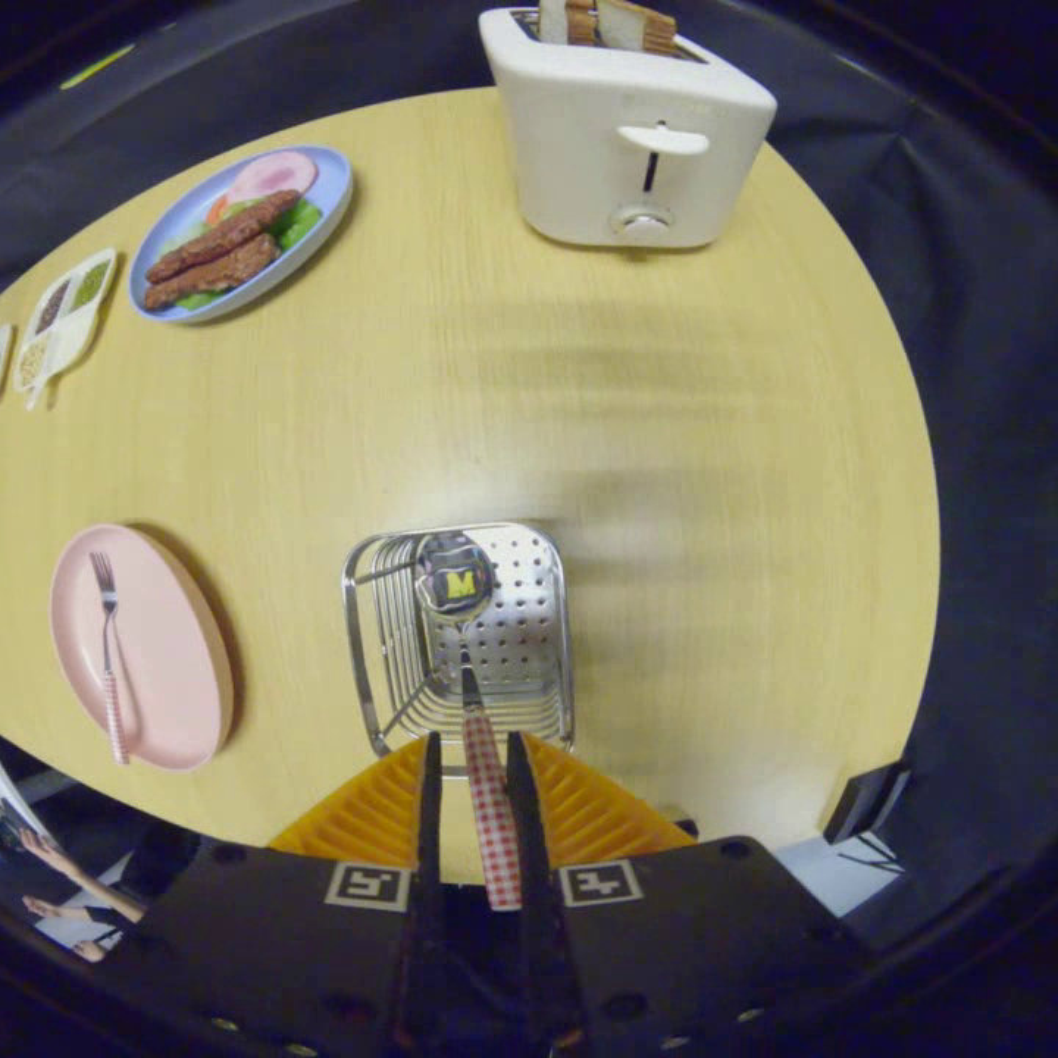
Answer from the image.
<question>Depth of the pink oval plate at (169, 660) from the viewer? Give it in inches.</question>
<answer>It's 11.2 inches away.</answer>
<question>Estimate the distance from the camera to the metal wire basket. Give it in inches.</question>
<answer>The camera is 10.5 inches from the metal wire basket.</answer>
